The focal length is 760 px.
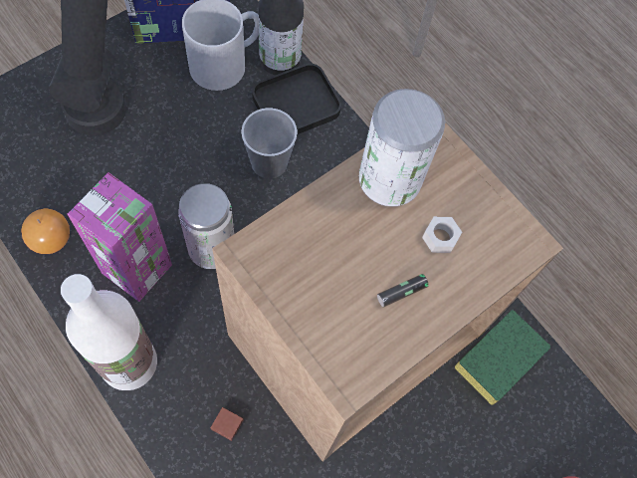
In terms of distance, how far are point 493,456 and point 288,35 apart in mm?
660

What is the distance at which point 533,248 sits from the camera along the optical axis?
2.536 feet

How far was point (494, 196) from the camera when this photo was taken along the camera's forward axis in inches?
31.24

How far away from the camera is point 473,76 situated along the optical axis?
7.703 feet

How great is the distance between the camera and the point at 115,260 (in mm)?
915

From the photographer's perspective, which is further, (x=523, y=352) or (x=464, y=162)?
(x=523, y=352)

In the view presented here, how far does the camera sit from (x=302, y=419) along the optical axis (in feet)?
3.014

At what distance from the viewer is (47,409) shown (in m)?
1.881

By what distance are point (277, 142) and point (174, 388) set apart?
1.281ft

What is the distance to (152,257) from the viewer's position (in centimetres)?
99.5

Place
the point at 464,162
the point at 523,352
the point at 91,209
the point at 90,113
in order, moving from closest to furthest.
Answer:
the point at 464,162
the point at 91,209
the point at 523,352
the point at 90,113

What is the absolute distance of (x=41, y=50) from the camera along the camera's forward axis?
2.290m

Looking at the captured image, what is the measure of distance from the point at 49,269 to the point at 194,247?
0.728ft

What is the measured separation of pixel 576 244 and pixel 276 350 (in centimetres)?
156.9

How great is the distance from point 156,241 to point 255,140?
241 millimetres

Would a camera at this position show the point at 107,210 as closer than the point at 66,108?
Yes

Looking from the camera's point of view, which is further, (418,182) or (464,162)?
(464,162)

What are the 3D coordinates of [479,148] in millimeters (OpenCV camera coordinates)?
(476, -267, 2248)

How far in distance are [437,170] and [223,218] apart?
0.291m

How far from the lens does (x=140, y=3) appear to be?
1.134m

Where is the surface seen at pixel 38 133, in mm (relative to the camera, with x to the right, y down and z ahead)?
(-423, -159, 1145)

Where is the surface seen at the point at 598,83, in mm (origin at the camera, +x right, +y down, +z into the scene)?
(874, -486, 2366)

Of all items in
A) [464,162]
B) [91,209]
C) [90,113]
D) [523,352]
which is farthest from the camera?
[90,113]
